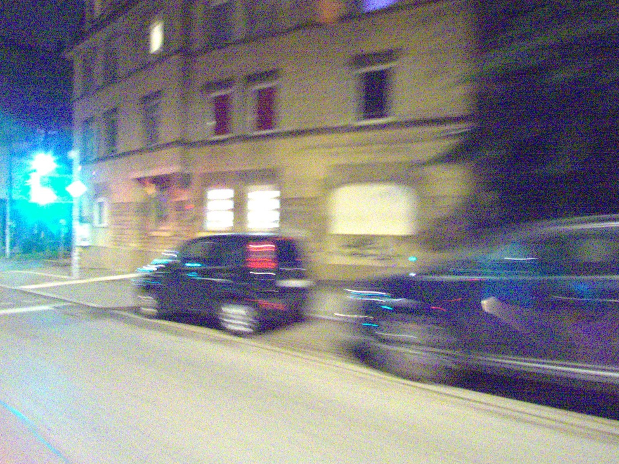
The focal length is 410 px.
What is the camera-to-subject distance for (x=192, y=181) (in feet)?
46.7

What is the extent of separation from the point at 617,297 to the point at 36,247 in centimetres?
3237

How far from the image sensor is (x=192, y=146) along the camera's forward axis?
1414 centimetres

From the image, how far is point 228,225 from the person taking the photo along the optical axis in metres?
13.6

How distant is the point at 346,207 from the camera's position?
12.2m

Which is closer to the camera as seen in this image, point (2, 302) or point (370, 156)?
point (2, 302)

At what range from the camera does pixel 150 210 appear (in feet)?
52.4

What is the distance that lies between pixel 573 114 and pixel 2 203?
31.7 meters

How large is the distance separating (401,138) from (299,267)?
626 centimetres

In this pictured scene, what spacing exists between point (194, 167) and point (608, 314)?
12768 millimetres

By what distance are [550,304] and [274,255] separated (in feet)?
11.6

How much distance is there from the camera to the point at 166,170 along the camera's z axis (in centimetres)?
1440

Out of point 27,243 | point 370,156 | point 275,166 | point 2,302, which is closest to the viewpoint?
point 2,302

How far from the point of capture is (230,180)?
44.4 ft

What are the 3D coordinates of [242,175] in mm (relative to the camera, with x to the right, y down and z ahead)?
(-2224, -1800, 13332)

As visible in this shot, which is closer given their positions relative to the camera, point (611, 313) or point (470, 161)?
point (611, 313)

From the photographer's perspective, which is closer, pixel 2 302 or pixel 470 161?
pixel 470 161

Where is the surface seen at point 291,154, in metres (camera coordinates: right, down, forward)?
(-0.56, -2.31, 12.56)

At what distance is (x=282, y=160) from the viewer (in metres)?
12.7

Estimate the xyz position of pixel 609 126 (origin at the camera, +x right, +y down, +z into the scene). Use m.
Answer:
(6.70, -2.32, 9.83)

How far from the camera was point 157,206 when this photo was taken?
52.3 ft

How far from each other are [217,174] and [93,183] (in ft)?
26.4

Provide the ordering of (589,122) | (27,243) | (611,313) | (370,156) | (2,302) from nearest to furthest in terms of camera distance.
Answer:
(611,313)
(589,122)
(2,302)
(370,156)
(27,243)
